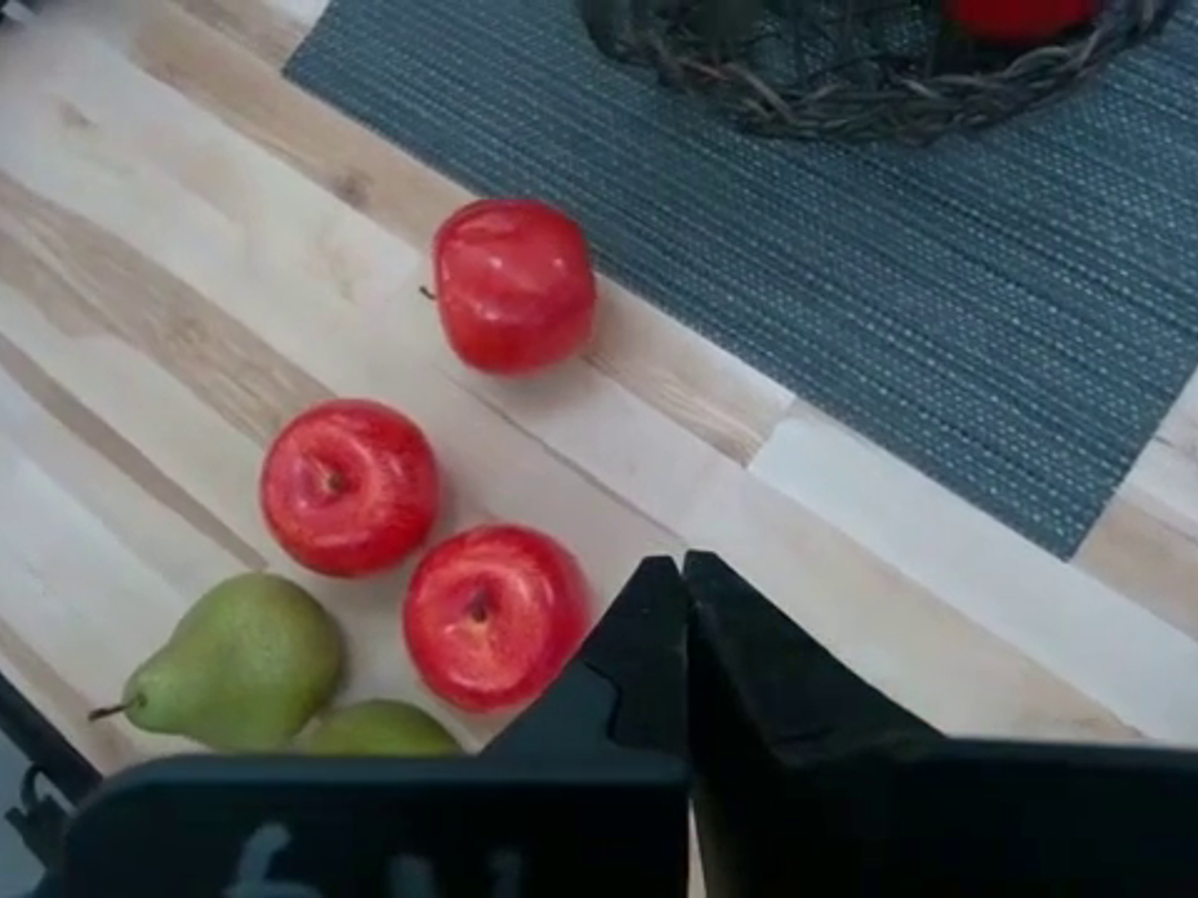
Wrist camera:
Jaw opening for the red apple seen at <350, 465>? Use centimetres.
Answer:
approx. 7.7 centimeters
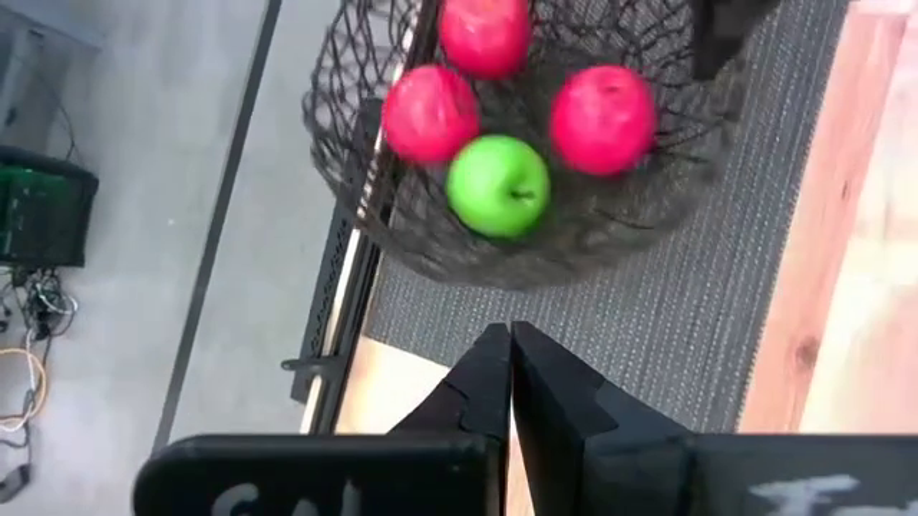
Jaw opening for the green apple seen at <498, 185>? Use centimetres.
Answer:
approx. 8.6 centimeters
